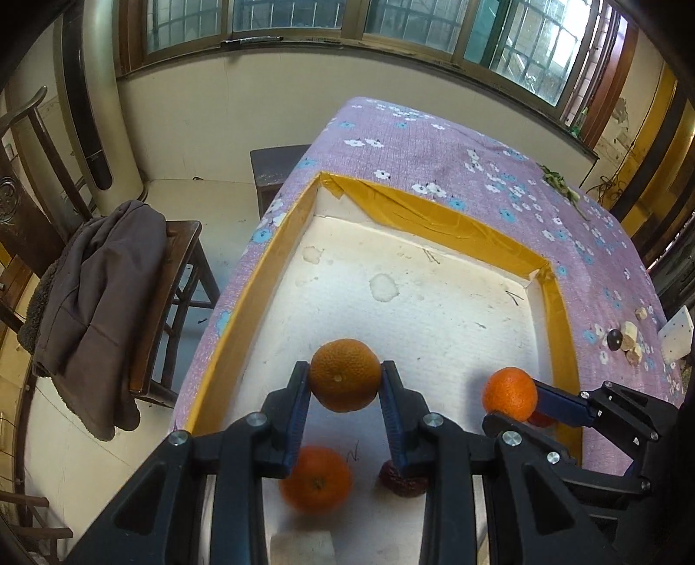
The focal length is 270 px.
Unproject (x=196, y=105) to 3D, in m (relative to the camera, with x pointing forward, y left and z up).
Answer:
(0.963, 0.768, 1.013)

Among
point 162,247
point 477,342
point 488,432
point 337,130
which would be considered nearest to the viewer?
point 488,432

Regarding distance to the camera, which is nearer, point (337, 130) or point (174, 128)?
point (337, 130)

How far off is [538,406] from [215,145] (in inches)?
64.55

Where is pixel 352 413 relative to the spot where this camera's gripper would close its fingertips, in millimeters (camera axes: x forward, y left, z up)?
(11, -6, -29)

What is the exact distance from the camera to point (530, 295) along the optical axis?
21.6 centimetres

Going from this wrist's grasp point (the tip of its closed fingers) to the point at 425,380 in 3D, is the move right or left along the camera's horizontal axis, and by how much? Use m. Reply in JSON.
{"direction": "right", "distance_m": 0.053}

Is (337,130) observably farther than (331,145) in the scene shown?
Yes

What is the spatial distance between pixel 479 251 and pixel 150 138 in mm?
1845

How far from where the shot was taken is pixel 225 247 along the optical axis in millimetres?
1166

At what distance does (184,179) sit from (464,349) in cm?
185.3

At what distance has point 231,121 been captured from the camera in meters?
1.064

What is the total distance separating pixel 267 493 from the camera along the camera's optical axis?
0.355 ft

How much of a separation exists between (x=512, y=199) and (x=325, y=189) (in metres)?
0.310

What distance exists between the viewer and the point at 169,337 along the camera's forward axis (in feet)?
1.714

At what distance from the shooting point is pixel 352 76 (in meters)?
0.851

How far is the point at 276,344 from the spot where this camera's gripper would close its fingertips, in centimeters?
4.6

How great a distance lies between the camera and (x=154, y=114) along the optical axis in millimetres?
964

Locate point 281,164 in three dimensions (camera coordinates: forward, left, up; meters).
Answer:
(0.756, 0.196, 0.430)

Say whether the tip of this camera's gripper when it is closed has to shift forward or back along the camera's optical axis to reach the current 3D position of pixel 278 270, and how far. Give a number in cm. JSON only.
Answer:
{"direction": "forward", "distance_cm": 3.4}

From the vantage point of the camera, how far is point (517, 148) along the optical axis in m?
0.946

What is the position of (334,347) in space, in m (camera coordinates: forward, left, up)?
(0.111, 0.004, -0.020)

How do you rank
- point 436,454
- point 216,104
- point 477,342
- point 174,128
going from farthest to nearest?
point 174,128 > point 216,104 > point 477,342 > point 436,454

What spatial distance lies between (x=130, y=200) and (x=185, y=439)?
2.418 ft

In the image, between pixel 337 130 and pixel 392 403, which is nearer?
pixel 392 403

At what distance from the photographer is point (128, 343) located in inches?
14.13

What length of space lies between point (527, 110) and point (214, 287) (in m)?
1.516
